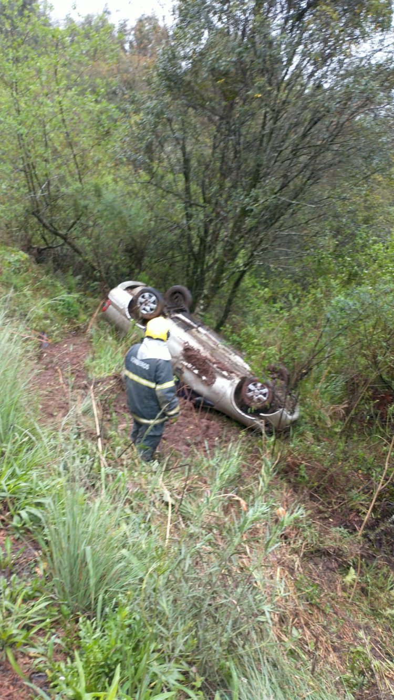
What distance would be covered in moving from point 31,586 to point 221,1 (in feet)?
27.3

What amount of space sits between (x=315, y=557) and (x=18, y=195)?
793 centimetres

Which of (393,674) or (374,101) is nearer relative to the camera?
(393,674)

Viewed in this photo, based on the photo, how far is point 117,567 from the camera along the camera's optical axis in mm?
2719

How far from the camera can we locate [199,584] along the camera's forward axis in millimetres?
2701

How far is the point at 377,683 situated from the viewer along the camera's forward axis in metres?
3.54

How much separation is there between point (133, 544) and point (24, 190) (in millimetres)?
7708

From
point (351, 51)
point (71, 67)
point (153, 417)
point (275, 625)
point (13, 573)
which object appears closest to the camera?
point (13, 573)

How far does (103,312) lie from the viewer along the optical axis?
26.5 feet

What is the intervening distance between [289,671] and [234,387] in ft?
12.6

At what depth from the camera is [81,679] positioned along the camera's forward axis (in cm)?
216

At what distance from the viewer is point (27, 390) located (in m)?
4.30

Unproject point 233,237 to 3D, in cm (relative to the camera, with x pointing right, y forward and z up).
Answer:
(65, 878, 200)

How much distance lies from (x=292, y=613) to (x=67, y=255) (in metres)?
8.40

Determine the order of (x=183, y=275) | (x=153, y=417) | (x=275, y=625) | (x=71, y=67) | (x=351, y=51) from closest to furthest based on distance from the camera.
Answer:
(x=275, y=625) < (x=153, y=417) < (x=351, y=51) < (x=71, y=67) < (x=183, y=275)

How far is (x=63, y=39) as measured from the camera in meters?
8.46

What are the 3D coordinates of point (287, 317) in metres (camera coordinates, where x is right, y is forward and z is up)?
(1.23, 6.70, 0.44)

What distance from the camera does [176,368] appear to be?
6.88 metres

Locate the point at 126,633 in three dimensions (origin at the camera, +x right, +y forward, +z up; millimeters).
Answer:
(-342, 2398, -1372)

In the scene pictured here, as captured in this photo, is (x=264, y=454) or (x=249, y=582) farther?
(x=264, y=454)

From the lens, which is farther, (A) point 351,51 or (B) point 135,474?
(A) point 351,51

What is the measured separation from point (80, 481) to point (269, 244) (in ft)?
21.4

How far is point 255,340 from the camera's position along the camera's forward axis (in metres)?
6.37
